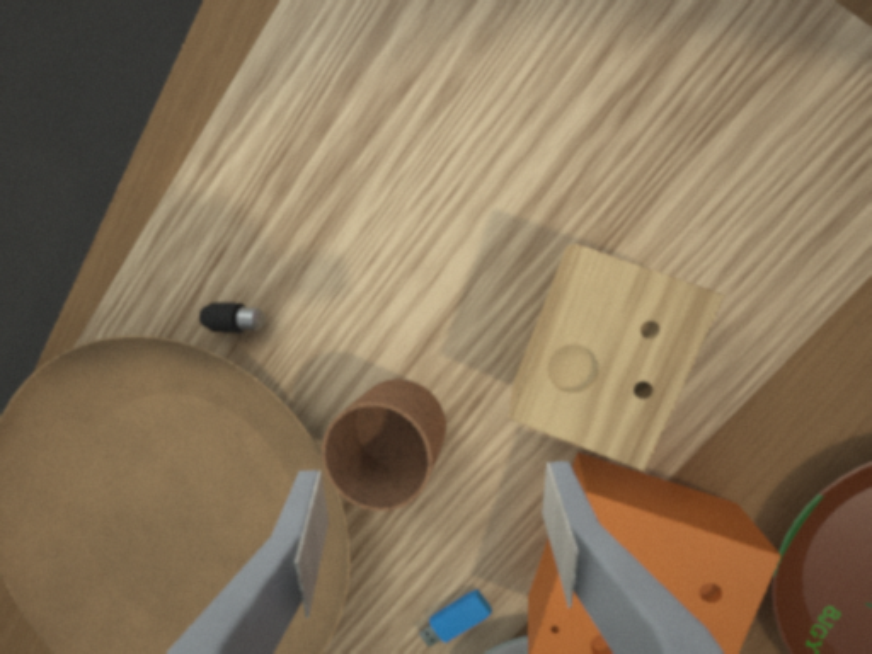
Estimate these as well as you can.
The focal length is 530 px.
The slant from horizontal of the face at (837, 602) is 0°.
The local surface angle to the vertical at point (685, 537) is 90°.
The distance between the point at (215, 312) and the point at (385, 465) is 14.2 cm.
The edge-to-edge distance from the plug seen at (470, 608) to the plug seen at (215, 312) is 21.4 cm.
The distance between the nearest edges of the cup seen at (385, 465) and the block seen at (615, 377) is 4.5 cm.
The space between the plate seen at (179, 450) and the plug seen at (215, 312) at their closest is 1.5 cm.
